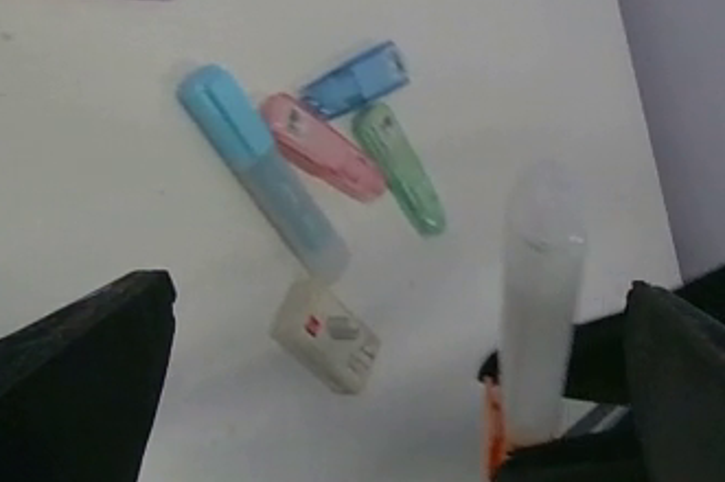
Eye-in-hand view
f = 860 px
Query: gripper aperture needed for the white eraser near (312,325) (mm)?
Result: About 31 mm.
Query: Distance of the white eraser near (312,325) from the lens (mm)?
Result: About 389 mm.
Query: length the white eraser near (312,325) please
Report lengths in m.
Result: About 0.056 m.
